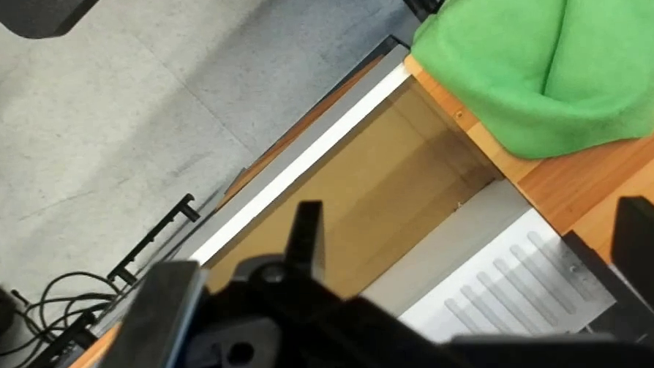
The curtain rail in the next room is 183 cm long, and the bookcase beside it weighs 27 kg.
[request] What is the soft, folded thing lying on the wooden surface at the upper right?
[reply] A piece of cloth
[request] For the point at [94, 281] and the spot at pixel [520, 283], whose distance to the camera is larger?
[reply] the point at [94, 281]
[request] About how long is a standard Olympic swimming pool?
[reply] A standard Olympic swimming pool is 50 metres long.
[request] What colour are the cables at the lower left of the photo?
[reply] The cables are black.
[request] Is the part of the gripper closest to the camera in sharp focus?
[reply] No, the closest parts of the gripper look blurry.
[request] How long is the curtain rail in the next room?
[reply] The curtain rail is 183 cm long.
